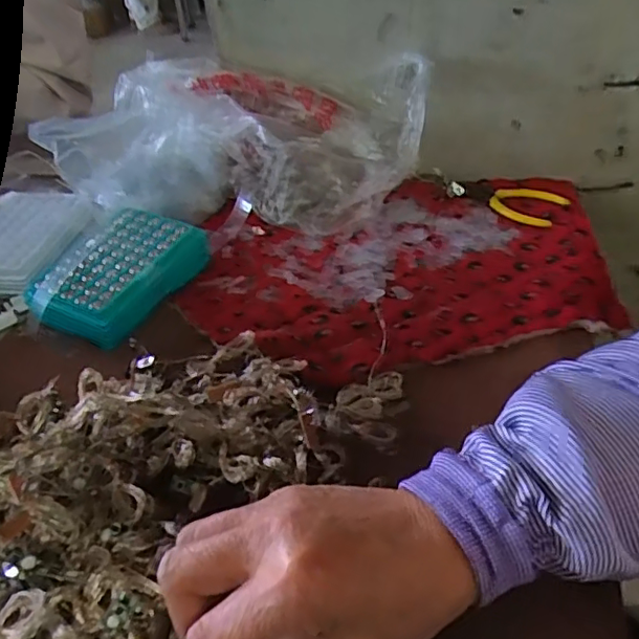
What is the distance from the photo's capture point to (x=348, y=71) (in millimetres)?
568

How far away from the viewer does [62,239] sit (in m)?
0.556

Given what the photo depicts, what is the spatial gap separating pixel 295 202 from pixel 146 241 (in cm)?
14.9

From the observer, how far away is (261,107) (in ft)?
1.977

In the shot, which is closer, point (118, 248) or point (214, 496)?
point (214, 496)

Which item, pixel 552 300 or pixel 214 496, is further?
pixel 552 300

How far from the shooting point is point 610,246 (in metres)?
0.632

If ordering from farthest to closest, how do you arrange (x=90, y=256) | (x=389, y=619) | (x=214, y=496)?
1. (x=90, y=256)
2. (x=214, y=496)
3. (x=389, y=619)

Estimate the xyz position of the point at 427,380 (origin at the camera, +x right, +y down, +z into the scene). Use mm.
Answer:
(76, 43, 422)

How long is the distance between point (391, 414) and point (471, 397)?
0.056 meters

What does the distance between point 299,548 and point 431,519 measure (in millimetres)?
64

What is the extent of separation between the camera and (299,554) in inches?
9.28

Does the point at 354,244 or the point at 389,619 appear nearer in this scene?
the point at 389,619

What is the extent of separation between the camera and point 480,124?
1.878ft

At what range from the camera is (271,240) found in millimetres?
564

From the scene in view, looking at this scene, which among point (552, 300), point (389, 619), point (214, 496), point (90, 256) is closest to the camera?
point (389, 619)

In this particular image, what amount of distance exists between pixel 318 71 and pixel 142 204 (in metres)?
0.215

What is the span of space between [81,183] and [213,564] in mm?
458

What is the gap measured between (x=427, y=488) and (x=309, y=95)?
421 mm

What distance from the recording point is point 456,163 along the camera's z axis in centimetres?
60.4

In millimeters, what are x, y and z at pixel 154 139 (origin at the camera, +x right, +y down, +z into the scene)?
(-161, -176, 590)

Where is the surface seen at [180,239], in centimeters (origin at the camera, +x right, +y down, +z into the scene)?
(-12.1, -7.0, 52.7)

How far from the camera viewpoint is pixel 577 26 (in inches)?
19.79
